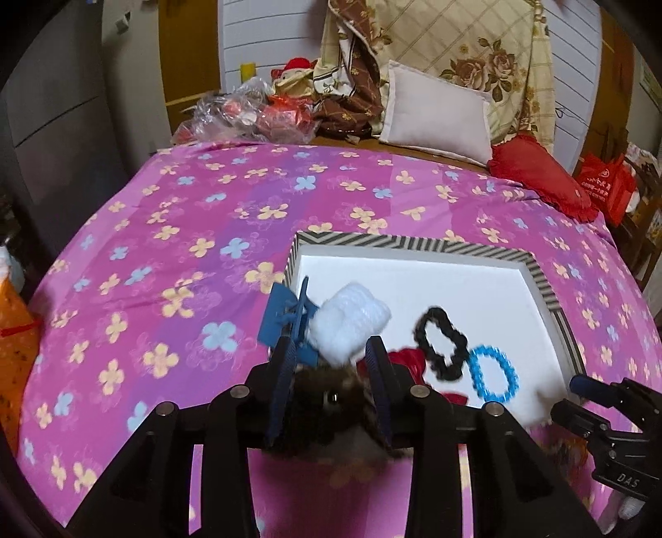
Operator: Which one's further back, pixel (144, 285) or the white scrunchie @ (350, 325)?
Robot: Pixel (144, 285).
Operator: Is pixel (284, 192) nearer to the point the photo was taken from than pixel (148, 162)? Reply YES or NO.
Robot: YES.
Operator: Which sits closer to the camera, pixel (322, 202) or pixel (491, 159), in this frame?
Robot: Pixel (322, 202).
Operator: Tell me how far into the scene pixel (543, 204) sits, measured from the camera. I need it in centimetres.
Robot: 49.3 centimeters.
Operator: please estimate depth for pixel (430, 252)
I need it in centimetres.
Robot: 29.4 centimeters.
